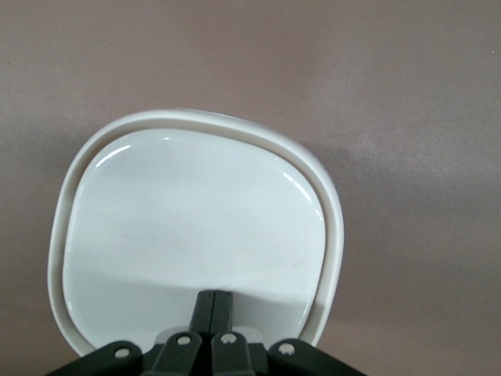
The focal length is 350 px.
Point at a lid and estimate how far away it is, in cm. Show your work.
Position in the image: (182, 203)
Opposite edges: (52, 234), (342, 223)
Span in the image = sqrt((342 - 52)^2 + (234 - 223)^2) = 290 px
Real span ≈ 12.9 cm
Depth = focal length * real span / span in the image = 350 * 12.9 / 290 = 15.6 cm
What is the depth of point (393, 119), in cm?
27.4
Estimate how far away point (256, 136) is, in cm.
14.8
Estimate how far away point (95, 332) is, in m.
0.16
